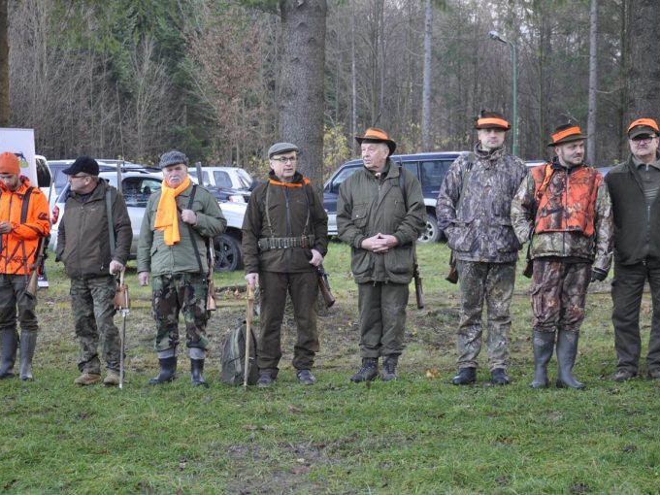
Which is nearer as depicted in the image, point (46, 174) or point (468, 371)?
point (468, 371)

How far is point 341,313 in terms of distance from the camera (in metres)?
11.2

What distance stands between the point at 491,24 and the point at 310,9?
138 feet

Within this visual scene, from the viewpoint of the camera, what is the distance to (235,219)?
1657 cm

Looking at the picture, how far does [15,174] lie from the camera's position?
805 centimetres

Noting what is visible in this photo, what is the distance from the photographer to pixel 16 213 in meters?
8.05

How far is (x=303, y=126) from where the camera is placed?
10.5m

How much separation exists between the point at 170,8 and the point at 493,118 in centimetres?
794

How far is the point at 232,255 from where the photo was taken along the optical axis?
16.7m

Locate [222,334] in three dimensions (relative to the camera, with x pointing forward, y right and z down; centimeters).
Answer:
(1030, -119, 97)

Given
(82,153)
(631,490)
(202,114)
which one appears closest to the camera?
(631,490)

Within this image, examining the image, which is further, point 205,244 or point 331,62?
point 331,62

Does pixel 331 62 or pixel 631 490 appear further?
pixel 331 62

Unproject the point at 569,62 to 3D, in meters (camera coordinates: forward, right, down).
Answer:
(45.29, 11.68, -9.03)

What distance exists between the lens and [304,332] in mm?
7846

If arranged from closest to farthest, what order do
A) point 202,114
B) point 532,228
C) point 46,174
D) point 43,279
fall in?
point 532,228
point 43,279
point 46,174
point 202,114

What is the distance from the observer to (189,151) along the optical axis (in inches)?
1889

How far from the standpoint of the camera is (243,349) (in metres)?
7.78

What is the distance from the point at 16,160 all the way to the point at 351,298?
19.0 ft

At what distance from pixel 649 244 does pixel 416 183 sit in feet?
6.35

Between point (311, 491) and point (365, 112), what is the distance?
42.0m

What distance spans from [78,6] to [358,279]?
25.5ft

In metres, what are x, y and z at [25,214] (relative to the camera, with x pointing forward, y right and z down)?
(8.07, -2.66, -0.28)
